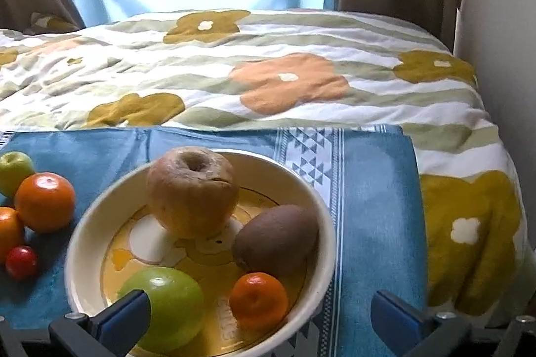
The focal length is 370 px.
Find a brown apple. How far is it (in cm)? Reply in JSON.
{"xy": [191, 185], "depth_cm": 25.1}
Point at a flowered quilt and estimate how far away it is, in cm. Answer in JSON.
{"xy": [207, 69], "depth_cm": 88.9}
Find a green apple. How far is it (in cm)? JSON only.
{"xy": [174, 295], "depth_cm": 20.6}
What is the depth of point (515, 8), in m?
0.707
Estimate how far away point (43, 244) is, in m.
0.305
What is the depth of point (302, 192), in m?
0.287
